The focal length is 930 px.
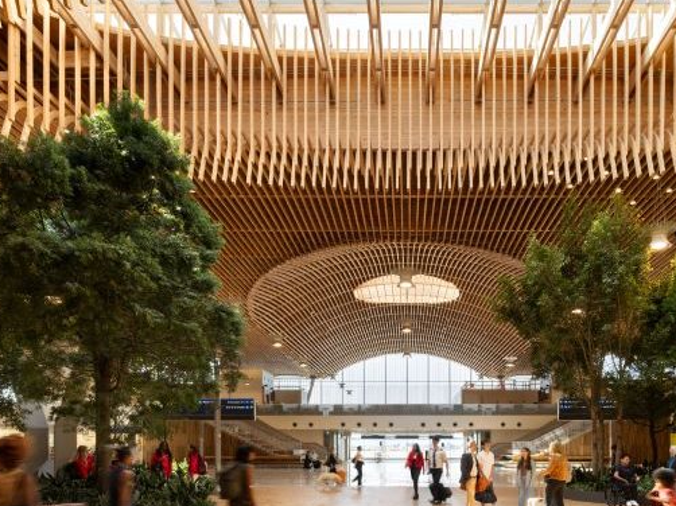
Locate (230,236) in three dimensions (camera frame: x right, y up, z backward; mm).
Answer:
(-2903, 456, -25632)

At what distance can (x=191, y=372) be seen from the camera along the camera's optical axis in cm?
1402

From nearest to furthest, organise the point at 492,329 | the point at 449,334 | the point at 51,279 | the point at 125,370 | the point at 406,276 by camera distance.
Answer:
the point at 51,279 → the point at 125,370 → the point at 406,276 → the point at 492,329 → the point at 449,334

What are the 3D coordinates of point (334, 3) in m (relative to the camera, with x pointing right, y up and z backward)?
(-0.05, 4.09, -15.33)

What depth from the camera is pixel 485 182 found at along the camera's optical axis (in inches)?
791

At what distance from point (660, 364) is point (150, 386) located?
11.5 m

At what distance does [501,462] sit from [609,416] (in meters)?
17.7

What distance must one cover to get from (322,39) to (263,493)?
42.8 feet

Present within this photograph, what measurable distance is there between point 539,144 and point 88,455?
9.59 m

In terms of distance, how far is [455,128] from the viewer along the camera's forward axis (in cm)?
1521

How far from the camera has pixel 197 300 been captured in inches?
508

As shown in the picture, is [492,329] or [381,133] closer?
[381,133]

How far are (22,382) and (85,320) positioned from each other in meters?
2.76

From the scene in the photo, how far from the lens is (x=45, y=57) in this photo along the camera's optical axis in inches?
479

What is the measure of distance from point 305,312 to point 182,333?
29.5 m

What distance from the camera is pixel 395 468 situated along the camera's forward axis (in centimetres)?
3794

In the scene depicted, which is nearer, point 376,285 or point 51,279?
point 51,279

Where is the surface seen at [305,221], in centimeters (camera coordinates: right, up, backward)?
(-86, 83, -2465)

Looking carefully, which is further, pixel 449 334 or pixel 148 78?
pixel 449 334

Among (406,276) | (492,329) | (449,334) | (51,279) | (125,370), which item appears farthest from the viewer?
(449,334)

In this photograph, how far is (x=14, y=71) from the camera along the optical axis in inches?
480

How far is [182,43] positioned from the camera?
1383 centimetres

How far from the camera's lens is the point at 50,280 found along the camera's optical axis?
1173 centimetres
